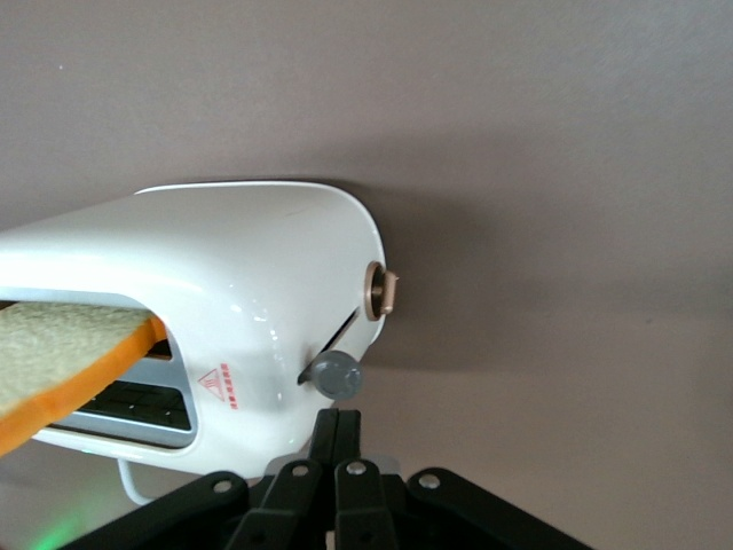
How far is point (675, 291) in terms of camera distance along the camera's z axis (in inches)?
10.84

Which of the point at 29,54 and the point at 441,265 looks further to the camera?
the point at 29,54

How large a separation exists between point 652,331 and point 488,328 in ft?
0.344

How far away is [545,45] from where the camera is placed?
0.250m

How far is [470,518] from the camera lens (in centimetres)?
9.0

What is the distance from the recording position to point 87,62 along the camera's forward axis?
340 mm

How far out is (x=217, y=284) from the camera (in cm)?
18.1

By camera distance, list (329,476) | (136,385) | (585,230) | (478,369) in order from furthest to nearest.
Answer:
1. (478,369)
2. (585,230)
3. (136,385)
4. (329,476)

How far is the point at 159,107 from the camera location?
335 millimetres

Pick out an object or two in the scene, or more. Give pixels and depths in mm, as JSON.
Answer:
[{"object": "tan round knob", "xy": [380, 290], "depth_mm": 287}, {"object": "button", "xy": [336, 376], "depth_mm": 197}, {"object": "toaster", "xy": [241, 288], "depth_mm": 183}]

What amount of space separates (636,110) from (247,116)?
0.250 m

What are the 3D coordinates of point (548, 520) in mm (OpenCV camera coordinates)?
(147, 204, 363)

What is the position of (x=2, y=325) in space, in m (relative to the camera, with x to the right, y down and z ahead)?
(-0.177, 0.024, 0.210)

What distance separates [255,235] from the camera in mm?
211

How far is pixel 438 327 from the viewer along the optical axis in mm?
332

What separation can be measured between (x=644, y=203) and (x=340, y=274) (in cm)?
18.7

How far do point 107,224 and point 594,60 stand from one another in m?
0.280

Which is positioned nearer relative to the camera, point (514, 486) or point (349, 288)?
point (349, 288)
